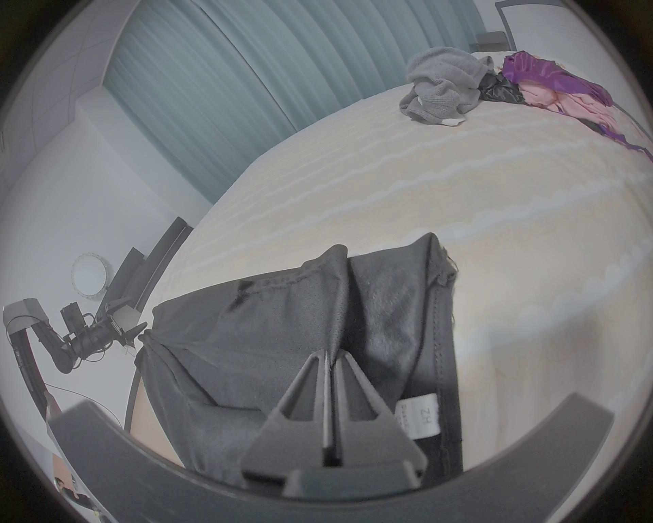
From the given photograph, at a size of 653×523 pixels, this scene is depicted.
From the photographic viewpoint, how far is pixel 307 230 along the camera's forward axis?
0.663 ft

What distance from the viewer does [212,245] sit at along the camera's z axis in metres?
0.39

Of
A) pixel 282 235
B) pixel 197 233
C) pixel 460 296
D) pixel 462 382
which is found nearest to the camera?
pixel 462 382

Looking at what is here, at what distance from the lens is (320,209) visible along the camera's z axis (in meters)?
0.21

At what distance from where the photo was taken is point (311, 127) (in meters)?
0.82

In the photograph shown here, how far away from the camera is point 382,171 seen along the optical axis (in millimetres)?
199

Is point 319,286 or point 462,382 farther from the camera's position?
point 319,286

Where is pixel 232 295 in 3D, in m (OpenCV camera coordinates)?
(-0.102, 0.038, 0.176)

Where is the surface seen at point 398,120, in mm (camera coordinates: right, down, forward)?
(148, -288, 287)

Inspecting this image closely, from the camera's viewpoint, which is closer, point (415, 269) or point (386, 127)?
point (415, 269)

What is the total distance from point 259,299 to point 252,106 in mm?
1757

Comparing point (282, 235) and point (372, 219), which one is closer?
point (372, 219)

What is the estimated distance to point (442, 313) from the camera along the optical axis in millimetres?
81

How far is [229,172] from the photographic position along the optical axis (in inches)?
68.84

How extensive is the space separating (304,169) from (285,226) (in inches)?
7.64

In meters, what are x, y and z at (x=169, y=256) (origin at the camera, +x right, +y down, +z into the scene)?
(-1.790, -0.056, 1.599)

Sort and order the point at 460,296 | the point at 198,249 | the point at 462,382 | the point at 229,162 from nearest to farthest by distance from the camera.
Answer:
the point at 462,382 < the point at 460,296 < the point at 198,249 < the point at 229,162

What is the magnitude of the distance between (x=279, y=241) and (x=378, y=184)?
5.45 inches

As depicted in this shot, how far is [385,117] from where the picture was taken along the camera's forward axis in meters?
0.34

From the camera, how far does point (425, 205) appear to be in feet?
0.45

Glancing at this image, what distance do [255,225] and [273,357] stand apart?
9.59 inches

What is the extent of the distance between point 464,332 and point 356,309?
62 millimetres

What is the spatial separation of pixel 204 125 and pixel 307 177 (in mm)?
1943
